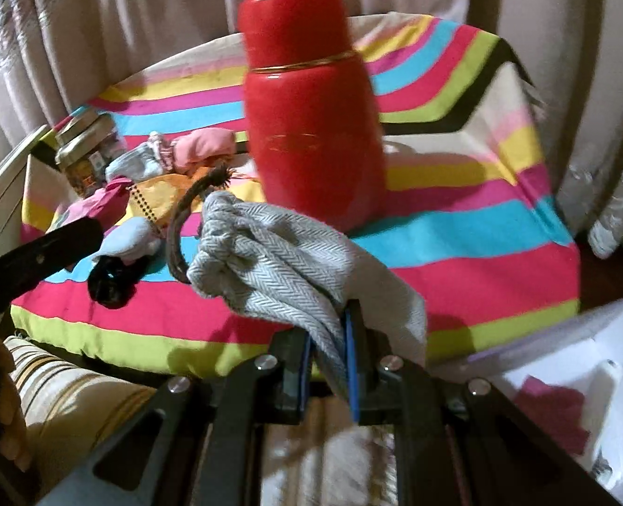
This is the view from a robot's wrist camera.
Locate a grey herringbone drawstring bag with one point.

(280, 263)

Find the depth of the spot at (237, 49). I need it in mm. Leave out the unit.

495

